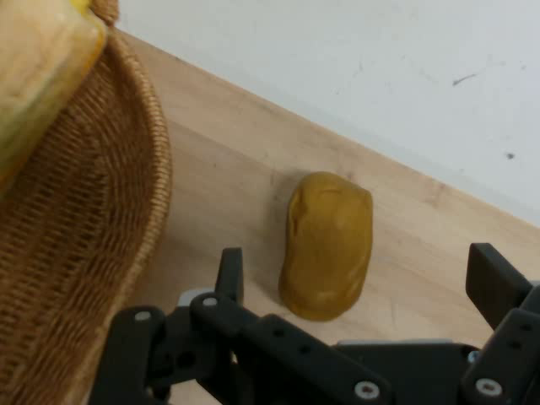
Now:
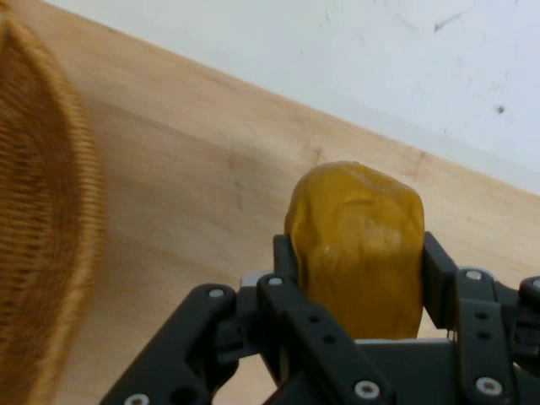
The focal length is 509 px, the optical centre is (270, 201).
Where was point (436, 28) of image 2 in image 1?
[455, 83]
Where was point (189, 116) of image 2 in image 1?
[238, 136]
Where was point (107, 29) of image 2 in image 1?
[175, 59]
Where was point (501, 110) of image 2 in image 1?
[511, 156]
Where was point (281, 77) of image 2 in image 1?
[318, 112]
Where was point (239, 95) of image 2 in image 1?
[283, 122]
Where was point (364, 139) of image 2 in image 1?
[391, 169]
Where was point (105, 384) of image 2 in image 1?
hidden
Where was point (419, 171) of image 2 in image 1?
[439, 201]
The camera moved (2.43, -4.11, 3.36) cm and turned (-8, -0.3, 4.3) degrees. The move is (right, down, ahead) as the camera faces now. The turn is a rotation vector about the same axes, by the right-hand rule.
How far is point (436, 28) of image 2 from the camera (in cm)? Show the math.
In image 1: (455, 83)
Lens distortion: small
With the camera's turn undone = (455, 83) rotated by (8, 0.3, -4.3) degrees = (454, -10)
Shift in y = -10 − 28 = -38 px
Pixels from centre = -10 − 201 = -211 px
Depth = (focal length × move down − pixels from centre × move ahead) ÷ shift = (509 × (-4.11) − (-211) × 3.36) ÷ (-38) = (-2091.99 − (-708.96)) ÷ (-38) = -1383.03 ÷ (-38) = 36.4 cm
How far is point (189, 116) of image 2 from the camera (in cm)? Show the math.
In image 1: (238, 136)
Lens distortion: small
With the camera's turn undone = (238, 136) rotated by (8, 0.3, -4.3) degrees = (232, 65)
Shift in y = 65 − 116 = -51 px
Pixels from centre = 65 − 201 = -136 px
Depth = (focal length × move down − pixels from centre × move ahead) ÷ shift = (509 × (-4.11) − (-136) × 3.36) ÷ (-51) = (-2091.99 − (-456.96)) ÷ (-51) = -1635.03 ÷ (-51) = 32.1 cm
